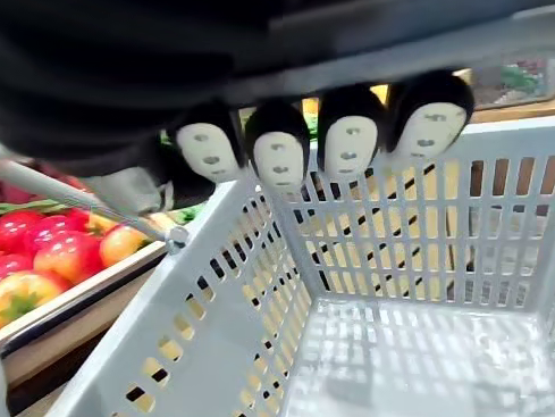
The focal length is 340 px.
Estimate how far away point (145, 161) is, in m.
0.082
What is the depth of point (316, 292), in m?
0.374
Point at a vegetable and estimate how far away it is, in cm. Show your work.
Position in the image: (69, 256)
Endpoints: (63, 276), (80, 231)
Size in the image = √((80 - 63)² + (276 - 231)²) = 48 px
True size ≈ 5.5 cm
Distance = focal length × true size / size in the image = 340 × 5.5 / 48 = 39.0 cm
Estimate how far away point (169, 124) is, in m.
0.077
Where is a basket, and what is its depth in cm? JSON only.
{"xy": [447, 301], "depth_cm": 32.7}
